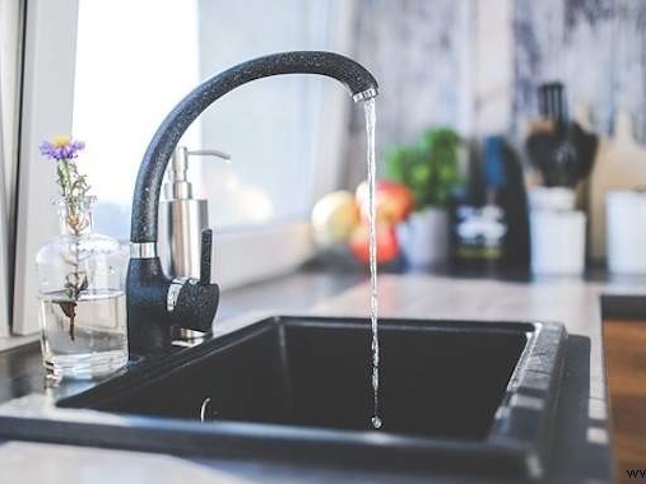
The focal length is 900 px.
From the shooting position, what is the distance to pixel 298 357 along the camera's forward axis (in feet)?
4.22

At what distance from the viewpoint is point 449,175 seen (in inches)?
84.1

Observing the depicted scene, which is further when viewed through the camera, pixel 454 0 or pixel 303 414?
pixel 454 0

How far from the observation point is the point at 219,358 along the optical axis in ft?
3.58

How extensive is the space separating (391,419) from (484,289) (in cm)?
55

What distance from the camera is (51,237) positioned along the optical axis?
113 cm

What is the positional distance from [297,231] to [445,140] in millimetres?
418

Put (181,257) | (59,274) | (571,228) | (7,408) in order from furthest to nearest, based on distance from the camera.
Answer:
(571,228), (181,257), (59,274), (7,408)

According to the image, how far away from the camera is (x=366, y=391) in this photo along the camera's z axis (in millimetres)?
1251

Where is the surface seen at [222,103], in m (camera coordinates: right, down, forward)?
(-0.20, -0.28, 1.80)

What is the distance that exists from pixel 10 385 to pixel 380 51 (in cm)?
162

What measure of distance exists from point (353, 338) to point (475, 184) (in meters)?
1.10

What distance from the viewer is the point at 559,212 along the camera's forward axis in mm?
2042

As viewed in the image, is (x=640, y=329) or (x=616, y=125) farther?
(x=616, y=125)

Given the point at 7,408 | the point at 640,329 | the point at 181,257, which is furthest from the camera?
the point at 640,329

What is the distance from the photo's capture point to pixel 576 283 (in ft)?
5.94

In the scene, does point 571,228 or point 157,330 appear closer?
point 157,330

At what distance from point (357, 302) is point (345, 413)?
13.4 inches

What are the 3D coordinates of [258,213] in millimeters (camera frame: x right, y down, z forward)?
(-146, -64, 2021)

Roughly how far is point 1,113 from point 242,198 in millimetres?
886

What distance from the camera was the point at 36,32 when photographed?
1.09 meters

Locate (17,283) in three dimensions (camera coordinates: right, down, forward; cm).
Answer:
(-37, 5, 110)

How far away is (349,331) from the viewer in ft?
4.13
